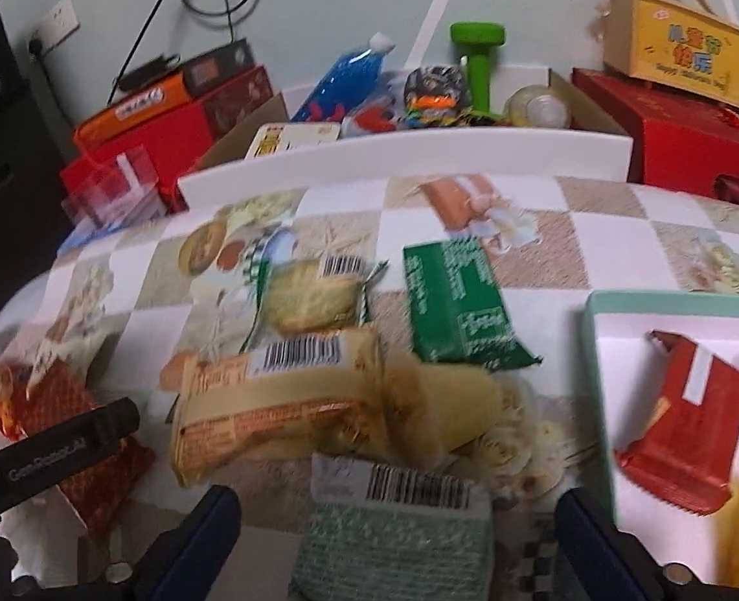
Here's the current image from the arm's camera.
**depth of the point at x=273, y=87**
about 577 millimetres

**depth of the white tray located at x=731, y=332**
about 146 millimetres

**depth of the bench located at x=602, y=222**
about 227 millimetres

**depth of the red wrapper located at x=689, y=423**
about 107 millimetres

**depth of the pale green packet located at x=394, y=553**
about 101 millimetres

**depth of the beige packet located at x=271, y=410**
about 140 millimetres

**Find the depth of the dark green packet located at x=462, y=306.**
about 173 millimetres

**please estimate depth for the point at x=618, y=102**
about 333 millimetres

